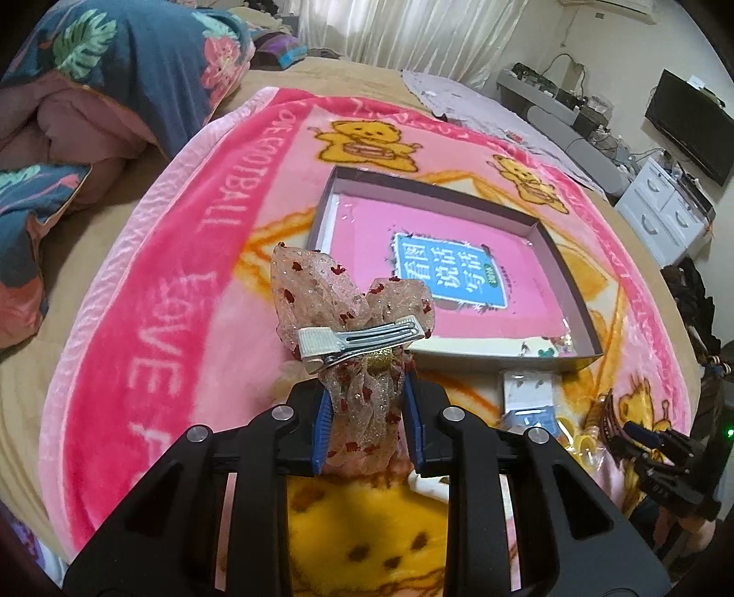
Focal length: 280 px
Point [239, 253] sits 250 millimeters from the camera.
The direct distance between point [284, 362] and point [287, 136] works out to 388 millimeters.
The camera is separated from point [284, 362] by 191 millimeters.
